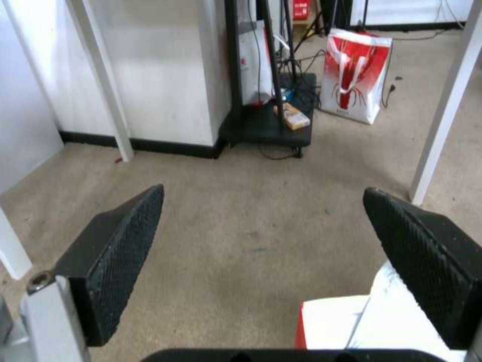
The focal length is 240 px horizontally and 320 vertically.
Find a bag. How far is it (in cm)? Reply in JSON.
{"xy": [355, 57], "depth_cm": 110.4}
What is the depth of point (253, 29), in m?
1.03
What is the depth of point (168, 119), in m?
1.06
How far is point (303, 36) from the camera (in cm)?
223.1
